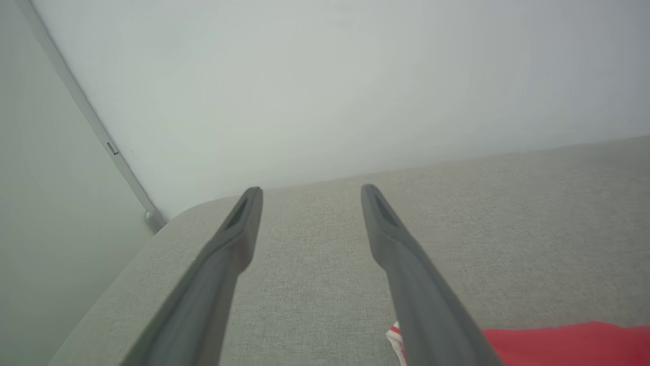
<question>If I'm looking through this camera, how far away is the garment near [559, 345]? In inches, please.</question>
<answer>6.6 inches</answer>
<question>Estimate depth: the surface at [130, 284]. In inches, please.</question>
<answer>13.3 inches</answer>
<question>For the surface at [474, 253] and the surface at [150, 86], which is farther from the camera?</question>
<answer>The surface at [150, 86]</answer>
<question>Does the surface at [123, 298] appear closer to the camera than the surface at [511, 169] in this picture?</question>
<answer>Yes</answer>
